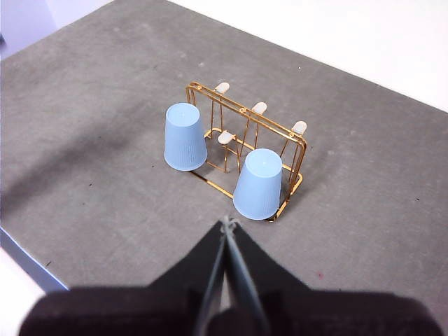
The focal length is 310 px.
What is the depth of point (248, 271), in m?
0.088
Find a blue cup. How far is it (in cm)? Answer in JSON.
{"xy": [185, 150], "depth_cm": 54.1}
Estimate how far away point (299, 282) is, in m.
0.084
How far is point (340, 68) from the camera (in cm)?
83.7
